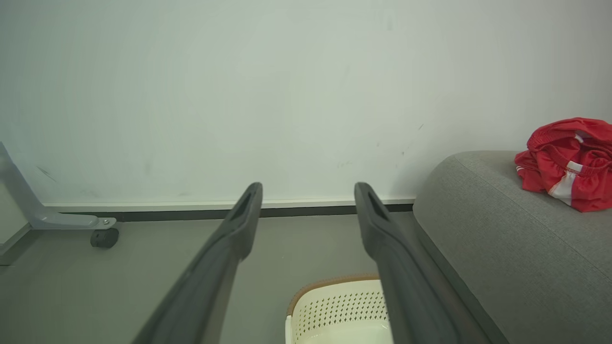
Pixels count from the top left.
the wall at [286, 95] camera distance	57.7 centimeters
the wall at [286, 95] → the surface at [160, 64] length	28.6 centimeters
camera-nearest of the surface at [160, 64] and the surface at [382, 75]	The surface at [160, 64]
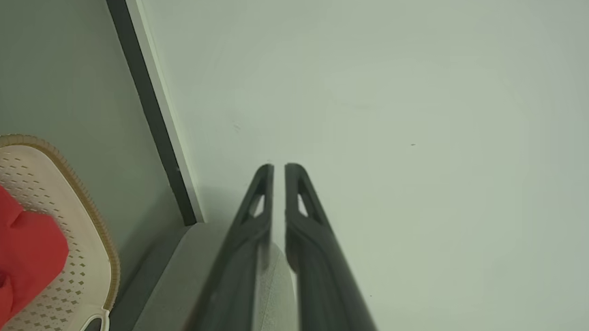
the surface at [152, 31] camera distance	58.3 centimeters
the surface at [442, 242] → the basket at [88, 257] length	68.1 centimeters
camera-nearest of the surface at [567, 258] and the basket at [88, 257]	The basket at [88, 257]
